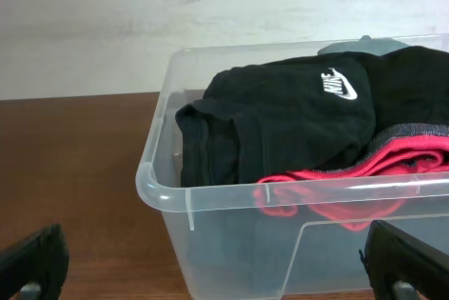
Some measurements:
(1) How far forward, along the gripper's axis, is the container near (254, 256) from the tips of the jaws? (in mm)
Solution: approximately 78 mm
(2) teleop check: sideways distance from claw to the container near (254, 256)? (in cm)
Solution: 2.5 cm right
